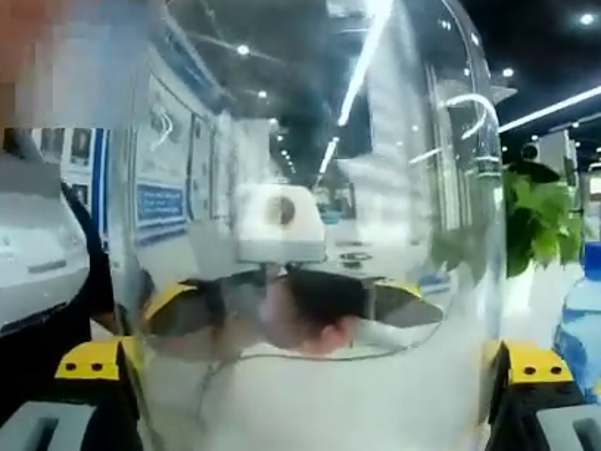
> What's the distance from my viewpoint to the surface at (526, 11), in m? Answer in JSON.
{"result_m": 1.75}
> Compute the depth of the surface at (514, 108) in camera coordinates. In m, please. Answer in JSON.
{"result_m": 3.49}
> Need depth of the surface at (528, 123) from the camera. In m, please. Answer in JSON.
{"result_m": 3.70}
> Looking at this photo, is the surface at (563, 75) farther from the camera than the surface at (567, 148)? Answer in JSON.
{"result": false}
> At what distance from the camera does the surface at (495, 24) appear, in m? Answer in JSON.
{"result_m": 2.09}
